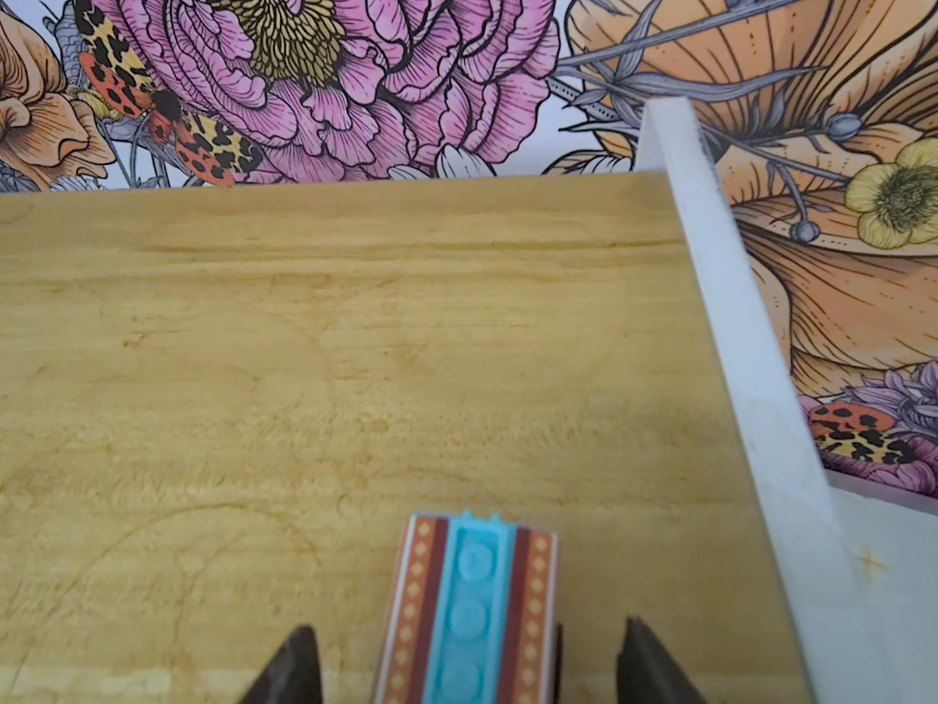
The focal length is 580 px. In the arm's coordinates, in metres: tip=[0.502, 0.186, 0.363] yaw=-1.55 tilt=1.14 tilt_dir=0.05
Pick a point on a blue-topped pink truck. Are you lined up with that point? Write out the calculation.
Blue-topped pink truck: pixel (467, 610)
Going straight down, the gripper lands at: (462, 656)
Error right in the picture: about 0.002 m
Error up in the picture: about 0.003 m
Picture right, in the arm's axes = (cos(yaw), sin(yaw)) = (cos(-1.55), sin(-1.55)) = (0.021, -1.000)
Picture up, in the arm's axes = (-sin(yaw), cos(yaw)) = (1.000, 0.021)
Move = error right * picture right + error up * picture up = 0.002 * (0.021, -1.000) + 0.003 * (1.000, 0.021) = (0.003, -0.002) m
Target = tip + move = (0.502, 0.186) + (0.003, -0.002) = (0.505, 0.184) m
Length of the move = sqrt(0.003^2 + (-0.002)^2) = 0.004 m
Lined up (within 0.02 m)? 0.004 < 0.02, so yes
